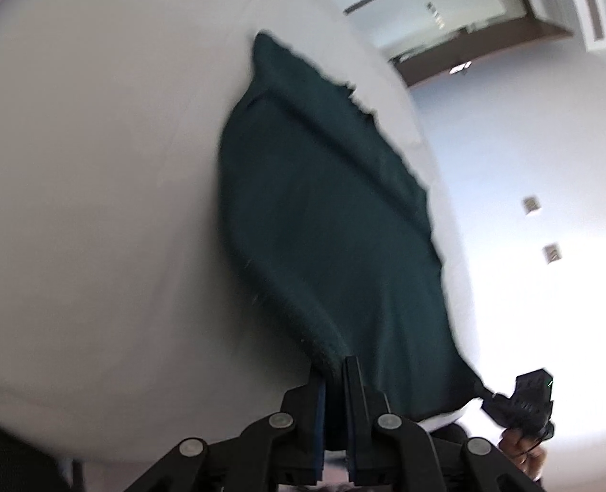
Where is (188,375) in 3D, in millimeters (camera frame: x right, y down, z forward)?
(-72, 77, 158)

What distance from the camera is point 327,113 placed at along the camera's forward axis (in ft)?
1.22

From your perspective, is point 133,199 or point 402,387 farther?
point 402,387

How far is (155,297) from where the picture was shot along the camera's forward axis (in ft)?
0.53

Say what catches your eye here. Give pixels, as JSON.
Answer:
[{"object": "white bed", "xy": [70, 205]}]

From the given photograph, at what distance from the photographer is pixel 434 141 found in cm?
171.2

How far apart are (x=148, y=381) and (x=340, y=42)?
90.0cm

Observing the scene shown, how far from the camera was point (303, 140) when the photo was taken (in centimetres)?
31.9

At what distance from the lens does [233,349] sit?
184mm

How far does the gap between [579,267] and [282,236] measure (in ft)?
5.34

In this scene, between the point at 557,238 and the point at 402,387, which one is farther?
the point at 557,238

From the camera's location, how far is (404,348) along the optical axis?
30.9 cm

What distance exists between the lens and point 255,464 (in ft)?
0.19

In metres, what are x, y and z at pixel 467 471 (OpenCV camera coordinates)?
(0.043, 0.059, 0.051)

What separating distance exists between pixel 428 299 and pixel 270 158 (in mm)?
307

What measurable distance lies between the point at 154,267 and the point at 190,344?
0.05 m

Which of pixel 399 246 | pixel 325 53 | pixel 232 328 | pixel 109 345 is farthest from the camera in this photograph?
pixel 325 53

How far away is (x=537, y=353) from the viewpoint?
1068mm
